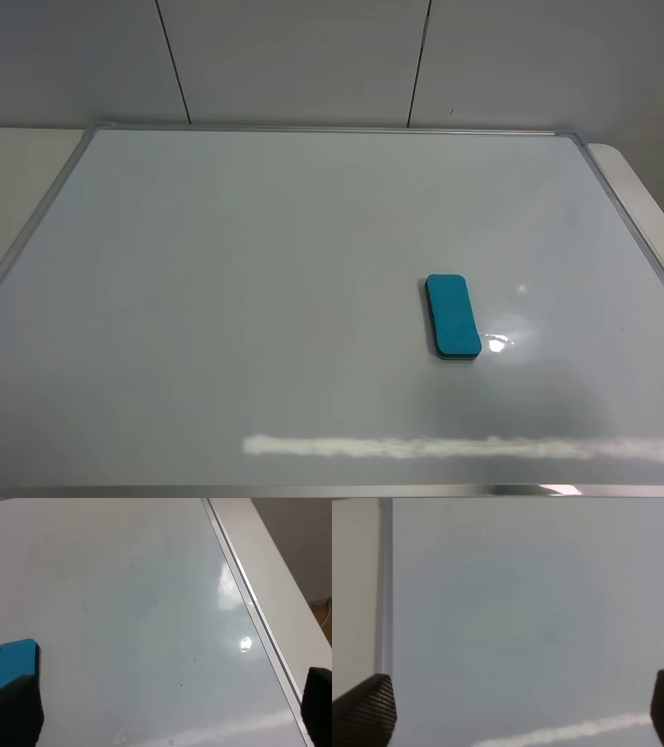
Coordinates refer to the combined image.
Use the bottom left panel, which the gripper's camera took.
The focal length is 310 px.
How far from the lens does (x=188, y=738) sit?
0.326 meters

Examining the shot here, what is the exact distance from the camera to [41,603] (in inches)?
17.49

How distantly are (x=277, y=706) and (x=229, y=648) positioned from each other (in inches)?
3.36

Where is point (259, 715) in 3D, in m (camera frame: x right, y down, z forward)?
(0.101, 0.097, 0.335)

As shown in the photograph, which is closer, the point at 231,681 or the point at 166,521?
the point at 231,681

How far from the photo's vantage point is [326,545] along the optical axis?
84.1 centimetres

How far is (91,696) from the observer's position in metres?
0.361

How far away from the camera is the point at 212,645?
1.279ft

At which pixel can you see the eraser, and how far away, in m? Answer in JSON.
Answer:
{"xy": [18, 656], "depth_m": 0.391}

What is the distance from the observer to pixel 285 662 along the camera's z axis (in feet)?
1.221

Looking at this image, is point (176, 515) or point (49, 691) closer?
point (49, 691)

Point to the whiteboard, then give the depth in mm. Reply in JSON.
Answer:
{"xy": [130, 576], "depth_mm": 464}

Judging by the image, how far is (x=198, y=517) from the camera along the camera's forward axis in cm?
53.0

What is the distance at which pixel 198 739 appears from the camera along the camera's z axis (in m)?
0.325

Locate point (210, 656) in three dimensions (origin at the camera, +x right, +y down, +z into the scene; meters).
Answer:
(0.056, 0.039, 0.381)

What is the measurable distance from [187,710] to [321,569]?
0.773 metres

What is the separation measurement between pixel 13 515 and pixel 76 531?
0.133m

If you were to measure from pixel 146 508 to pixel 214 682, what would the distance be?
34.2cm

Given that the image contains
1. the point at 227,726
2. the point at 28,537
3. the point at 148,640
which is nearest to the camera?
the point at 227,726
